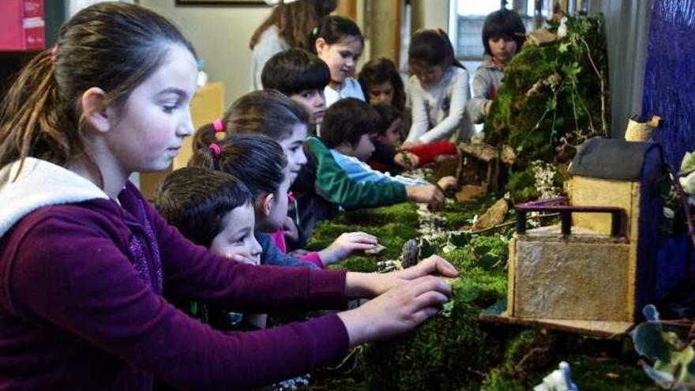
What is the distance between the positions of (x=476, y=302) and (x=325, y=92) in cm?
316

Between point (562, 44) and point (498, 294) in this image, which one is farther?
point (562, 44)

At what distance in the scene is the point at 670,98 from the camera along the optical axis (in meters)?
2.24

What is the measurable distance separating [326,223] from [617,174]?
6.15 feet

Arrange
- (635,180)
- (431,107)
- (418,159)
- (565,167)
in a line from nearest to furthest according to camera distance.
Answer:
1. (635,180)
2. (565,167)
3. (418,159)
4. (431,107)

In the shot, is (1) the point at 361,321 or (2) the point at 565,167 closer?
(1) the point at 361,321

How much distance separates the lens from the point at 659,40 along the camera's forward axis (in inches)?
93.8

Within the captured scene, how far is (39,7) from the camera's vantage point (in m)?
4.58

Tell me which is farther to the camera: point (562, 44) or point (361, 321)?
point (562, 44)

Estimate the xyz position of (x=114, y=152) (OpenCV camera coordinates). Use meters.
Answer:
(-0.39, -0.07, 1.66)

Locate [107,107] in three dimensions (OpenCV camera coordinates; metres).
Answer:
(-0.39, -0.14, 1.62)

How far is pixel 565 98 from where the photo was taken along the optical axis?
348cm

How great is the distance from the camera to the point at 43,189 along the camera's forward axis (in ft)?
5.10

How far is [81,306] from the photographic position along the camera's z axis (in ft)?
4.84

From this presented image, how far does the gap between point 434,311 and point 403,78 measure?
677 centimetres

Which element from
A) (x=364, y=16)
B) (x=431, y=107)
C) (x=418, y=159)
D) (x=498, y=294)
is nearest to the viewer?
(x=498, y=294)

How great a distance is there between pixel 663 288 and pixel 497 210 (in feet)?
4.08

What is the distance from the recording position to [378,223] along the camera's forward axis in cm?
343

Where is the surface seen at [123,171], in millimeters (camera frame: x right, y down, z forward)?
(-379, -41, 1692)

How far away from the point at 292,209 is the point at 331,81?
1674 mm

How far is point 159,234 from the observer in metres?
1.94

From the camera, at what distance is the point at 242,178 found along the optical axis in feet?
8.55

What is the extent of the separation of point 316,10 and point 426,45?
733mm
